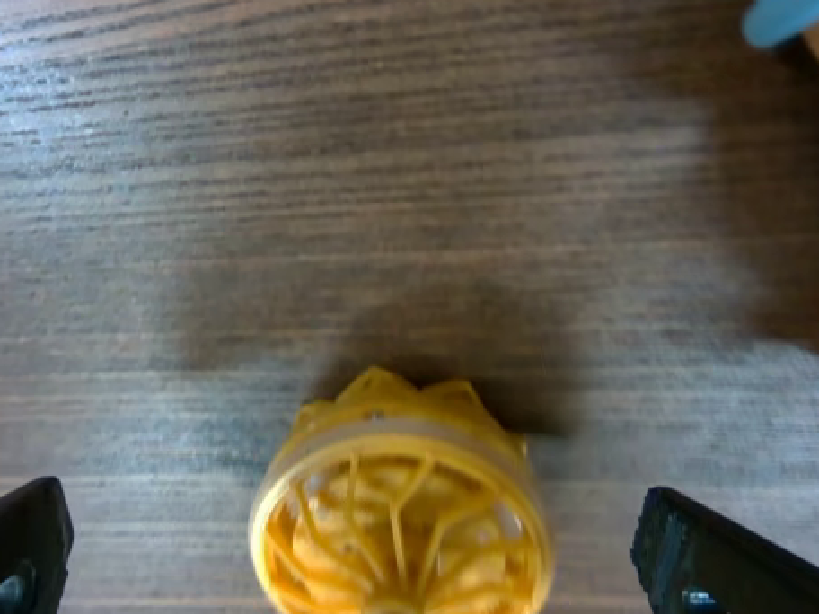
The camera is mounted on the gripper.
[request] How long is a straight line from the fingertips to the blue cap seen at (785,11) in mm? Number only.
[reply] 87
